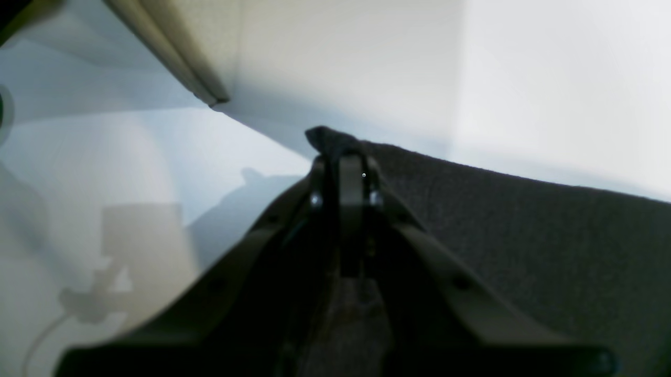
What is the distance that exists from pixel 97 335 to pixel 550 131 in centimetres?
37.7

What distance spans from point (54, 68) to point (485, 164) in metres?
0.328

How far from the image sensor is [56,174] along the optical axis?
0.643 feet

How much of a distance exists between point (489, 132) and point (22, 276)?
1.178 ft

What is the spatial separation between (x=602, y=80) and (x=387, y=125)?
0.192 metres

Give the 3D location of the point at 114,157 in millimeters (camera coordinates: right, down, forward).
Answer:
(-161, -24, 200)

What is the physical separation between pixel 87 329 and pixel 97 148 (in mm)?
126

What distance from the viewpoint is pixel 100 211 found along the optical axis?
19.8 centimetres

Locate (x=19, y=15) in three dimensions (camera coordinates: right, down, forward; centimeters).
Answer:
(-23.1, -12.6, 19.7)

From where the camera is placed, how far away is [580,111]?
237 millimetres

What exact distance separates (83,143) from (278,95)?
0.141 metres

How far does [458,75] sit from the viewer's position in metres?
0.227

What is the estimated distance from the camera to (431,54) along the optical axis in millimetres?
225

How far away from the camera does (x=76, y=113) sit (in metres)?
0.199

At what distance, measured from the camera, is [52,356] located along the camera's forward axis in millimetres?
191

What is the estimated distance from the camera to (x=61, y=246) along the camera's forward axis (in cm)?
19.4

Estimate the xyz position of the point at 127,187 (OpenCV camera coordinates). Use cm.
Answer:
(-15.1, -0.3, 20.0)

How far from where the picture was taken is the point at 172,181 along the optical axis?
203mm
